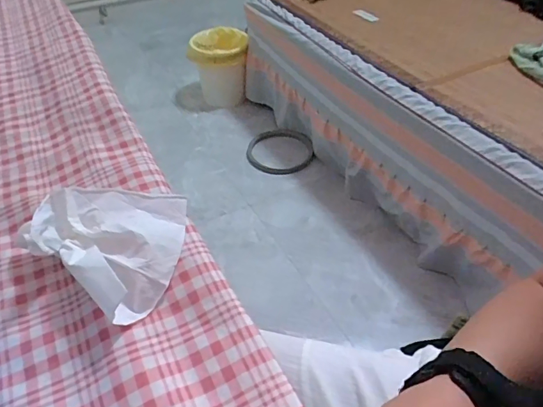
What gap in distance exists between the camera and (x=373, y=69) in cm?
124.2

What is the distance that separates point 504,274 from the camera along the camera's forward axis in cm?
101.1

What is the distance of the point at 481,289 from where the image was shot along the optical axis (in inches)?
44.07

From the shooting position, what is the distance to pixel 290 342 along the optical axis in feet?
1.724

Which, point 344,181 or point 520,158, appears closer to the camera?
point 520,158

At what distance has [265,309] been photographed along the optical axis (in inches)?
44.84

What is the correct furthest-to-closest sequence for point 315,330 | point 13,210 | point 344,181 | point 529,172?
point 344,181 > point 315,330 > point 529,172 > point 13,210

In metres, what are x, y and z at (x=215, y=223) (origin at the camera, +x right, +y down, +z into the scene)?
(-0.186, 0.066, 1.402)

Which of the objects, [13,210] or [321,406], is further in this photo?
[321,406]

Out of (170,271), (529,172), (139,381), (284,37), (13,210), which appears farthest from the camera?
(284,37)

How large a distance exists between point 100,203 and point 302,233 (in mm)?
1060

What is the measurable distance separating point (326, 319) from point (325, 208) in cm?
42.5

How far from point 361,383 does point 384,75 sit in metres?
0.943

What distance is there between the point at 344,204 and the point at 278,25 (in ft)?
2.527

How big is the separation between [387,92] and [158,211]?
99.2 centimetres

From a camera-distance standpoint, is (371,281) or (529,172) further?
(371,281)

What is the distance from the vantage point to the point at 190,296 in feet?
0.955

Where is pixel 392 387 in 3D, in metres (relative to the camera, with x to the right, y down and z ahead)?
(0.134, 0.205, 0.471)

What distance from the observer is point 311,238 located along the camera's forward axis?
1.328 metres

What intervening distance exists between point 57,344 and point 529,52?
1320mm

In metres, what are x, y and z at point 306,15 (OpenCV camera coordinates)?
(0.140, -0.753, 1.700)

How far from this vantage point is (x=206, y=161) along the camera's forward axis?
168.7 cm

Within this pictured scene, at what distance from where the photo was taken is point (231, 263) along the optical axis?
1.253m
